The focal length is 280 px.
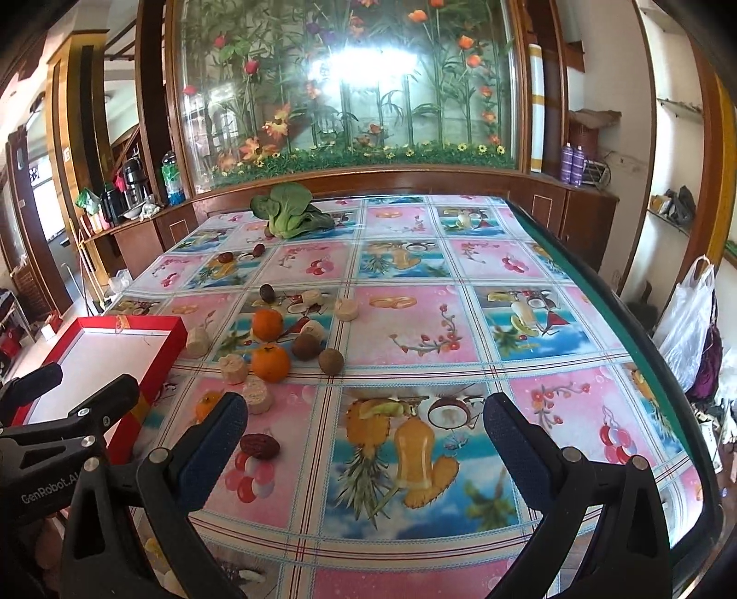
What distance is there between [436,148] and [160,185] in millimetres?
1547

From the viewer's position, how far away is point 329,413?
21.4cm

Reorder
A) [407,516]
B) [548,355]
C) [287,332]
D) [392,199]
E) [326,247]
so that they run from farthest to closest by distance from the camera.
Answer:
1. [392,199]
2. [326,247]
3. [287,332]
4. [548,355]
5. [407,516]

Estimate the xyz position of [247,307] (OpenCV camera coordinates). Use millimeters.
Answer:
(-151, -6, 342)

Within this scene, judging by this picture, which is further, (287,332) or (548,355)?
(287,332)

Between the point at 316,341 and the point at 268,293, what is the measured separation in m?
0.119

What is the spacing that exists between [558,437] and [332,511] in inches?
6.95

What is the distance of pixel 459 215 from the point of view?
539mm

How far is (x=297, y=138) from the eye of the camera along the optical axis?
120.3cm

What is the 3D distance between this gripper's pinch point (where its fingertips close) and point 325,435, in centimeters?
9.4

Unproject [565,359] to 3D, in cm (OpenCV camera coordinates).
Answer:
(20.0, 4.8, 23.1)

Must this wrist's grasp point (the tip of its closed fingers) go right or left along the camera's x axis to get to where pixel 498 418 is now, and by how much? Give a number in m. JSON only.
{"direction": "right", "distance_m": 0.049}

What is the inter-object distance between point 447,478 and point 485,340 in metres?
0.148

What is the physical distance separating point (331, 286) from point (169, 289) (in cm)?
29.9

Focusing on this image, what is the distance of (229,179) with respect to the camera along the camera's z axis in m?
1.279

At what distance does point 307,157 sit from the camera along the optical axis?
4.130 ft

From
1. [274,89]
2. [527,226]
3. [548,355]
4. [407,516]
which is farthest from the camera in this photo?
[274,89]

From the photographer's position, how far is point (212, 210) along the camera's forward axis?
1.327 meters

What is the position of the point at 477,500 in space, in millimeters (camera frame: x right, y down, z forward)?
(73, 122, 144)

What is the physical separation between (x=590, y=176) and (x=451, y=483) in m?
1.659

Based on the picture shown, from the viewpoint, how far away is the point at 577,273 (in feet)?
1.169

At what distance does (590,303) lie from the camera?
295mm

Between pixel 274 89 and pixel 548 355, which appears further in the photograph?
pixel 274 89

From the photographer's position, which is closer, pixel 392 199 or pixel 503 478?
pixel 503 478

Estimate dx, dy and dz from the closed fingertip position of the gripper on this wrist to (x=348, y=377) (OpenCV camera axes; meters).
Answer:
(-0.016, 0.021, 0.114)

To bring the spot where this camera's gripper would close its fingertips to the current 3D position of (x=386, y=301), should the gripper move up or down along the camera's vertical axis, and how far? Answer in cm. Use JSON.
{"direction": "up", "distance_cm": 4.8}

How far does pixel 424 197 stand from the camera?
1.984 ft
